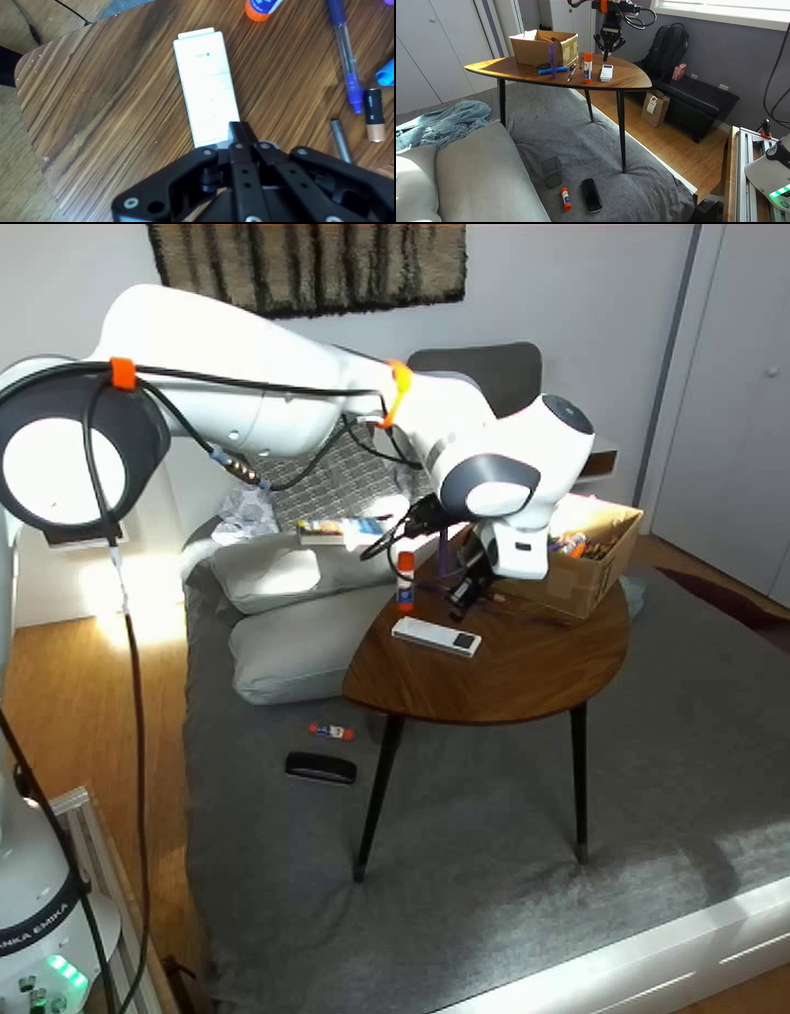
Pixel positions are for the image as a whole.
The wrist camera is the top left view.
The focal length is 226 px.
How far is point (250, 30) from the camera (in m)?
0.22
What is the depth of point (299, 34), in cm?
21.9
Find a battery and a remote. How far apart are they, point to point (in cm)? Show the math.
Battery: pixel (373, 114), depth ≈ 20.8 cm
Remote: pixel (204, 83), depth ≈ 19.9 cm
Gap in the image plane ≈ 15.9 cm
Depth gap = 20.8 - 19.9 = 0.9 cm
Distance = sqrt(gap in the image plane^2 + depth gap^2) = sqrt(15.9^2 + 0.9^2) = 15.9 cm
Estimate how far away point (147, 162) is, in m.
0.21
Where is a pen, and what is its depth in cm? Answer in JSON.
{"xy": [344, 52], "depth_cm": 21.3}
